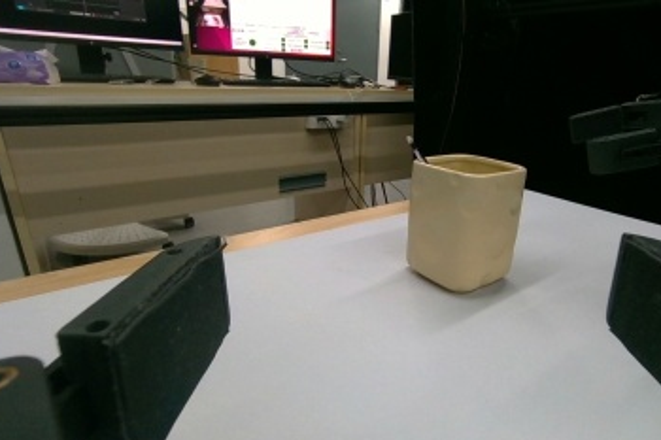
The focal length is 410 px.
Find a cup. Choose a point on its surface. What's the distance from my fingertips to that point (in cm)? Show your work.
Where the fingertips would meet: at (407, 253), depth ≈ 11.4 cm
Cup: at (463, 221), depth ≈ 33.7 cm
Ahead = object depth − fingertip depth = 33.7 − 11.4 = 22.3 cm
Right of the fingertips ≈ 6.5 cm
Down from the fingertips ≈ -1.1 cm
Total distance = √(ahead² + right² + down²) = √(22.3² + 6.5² + (-1.1)²) = 23.3 cm
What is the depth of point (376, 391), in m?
0.252
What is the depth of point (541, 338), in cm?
30.9
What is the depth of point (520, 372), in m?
0.272
